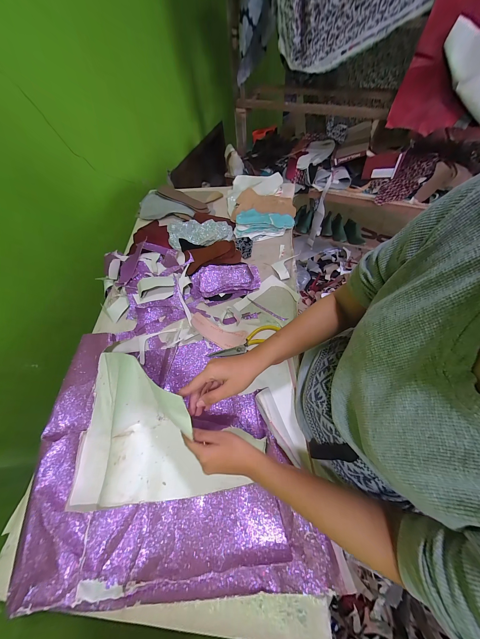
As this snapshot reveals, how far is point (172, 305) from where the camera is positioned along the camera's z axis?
0.629 meters

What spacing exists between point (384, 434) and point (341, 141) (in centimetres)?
144.0

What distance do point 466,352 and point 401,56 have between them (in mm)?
1399

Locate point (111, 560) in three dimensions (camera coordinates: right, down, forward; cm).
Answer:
(-22.8, 42.9, 37.6)

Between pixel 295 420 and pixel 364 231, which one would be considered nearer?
pixel 295 420

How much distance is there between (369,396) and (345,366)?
0.181ft

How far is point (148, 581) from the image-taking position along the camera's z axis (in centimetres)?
36.3

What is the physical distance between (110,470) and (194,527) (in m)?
0.206

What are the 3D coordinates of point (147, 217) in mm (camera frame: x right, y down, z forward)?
(-370, -407, 848)

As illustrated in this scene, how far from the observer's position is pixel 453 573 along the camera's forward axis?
0.587 feet

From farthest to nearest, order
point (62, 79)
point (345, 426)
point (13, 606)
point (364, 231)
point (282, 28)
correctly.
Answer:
point (364, 231) → point (62, 79) → point (282, 28) → point (13, 606) → point (345, 426)

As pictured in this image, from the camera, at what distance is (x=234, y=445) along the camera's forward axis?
0.325 m

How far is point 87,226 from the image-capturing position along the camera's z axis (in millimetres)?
1095

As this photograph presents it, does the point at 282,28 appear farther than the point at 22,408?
No

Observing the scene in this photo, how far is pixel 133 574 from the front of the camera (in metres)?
0.368

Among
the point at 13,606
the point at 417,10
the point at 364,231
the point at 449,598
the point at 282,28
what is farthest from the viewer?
the point at 364,231

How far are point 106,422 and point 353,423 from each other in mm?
523

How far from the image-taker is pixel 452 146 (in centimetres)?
107.3

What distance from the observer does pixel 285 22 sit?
75.6 centimetres

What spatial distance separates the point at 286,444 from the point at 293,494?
13.7 cm

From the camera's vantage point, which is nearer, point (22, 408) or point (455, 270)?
point (455, 270)

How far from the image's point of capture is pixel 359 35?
2.375ft

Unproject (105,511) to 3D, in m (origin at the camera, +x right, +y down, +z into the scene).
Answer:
(-0.261, 0.374, 0.413)
